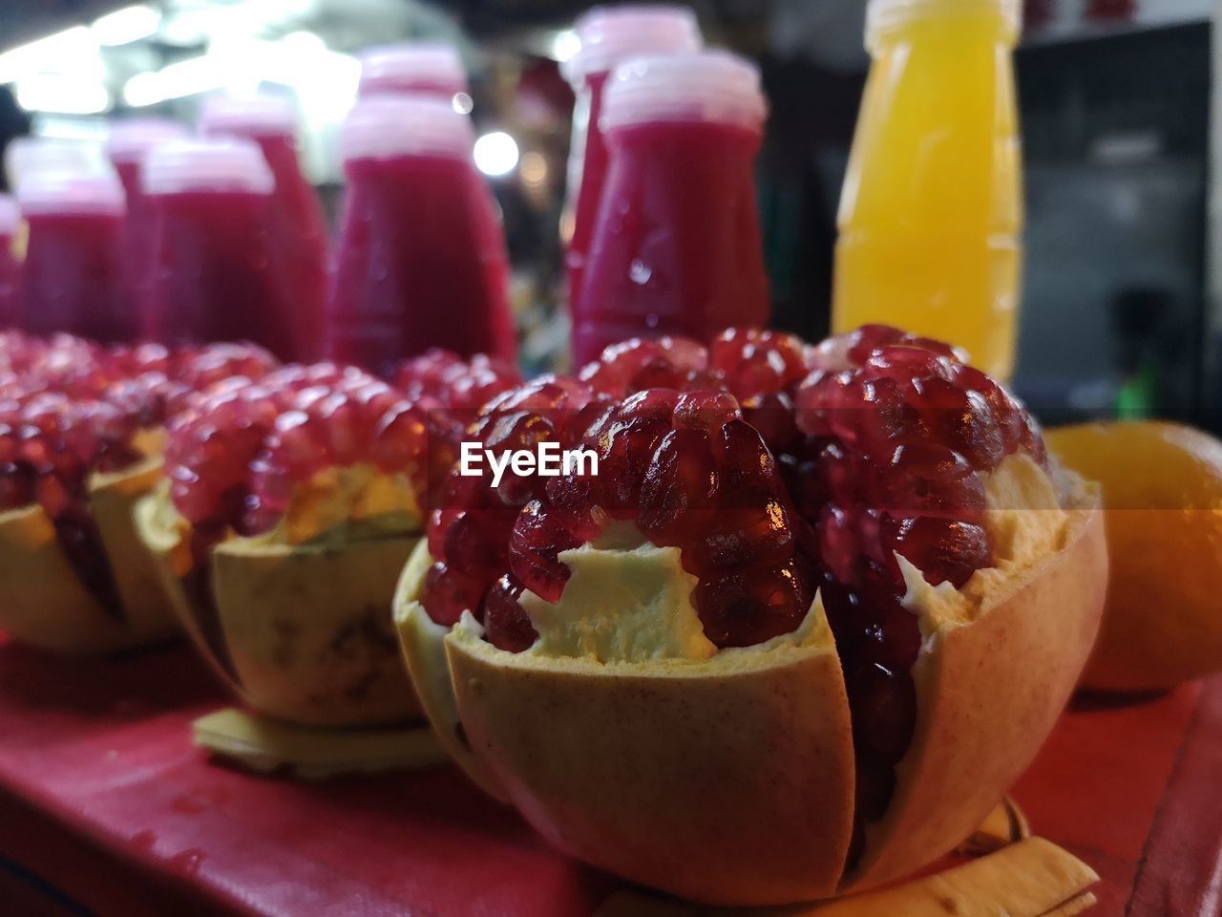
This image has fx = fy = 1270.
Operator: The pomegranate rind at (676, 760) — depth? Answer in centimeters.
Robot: 17 centimeters
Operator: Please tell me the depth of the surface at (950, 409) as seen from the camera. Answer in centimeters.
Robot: 19 centimeters
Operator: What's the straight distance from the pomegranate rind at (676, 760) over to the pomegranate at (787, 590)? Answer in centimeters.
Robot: 3 centimeters
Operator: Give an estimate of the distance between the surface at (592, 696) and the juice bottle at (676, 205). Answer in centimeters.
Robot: 15 centimeters
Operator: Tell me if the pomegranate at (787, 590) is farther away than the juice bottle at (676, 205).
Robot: no
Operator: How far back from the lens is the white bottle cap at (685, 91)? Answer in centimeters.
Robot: 29 centimeters
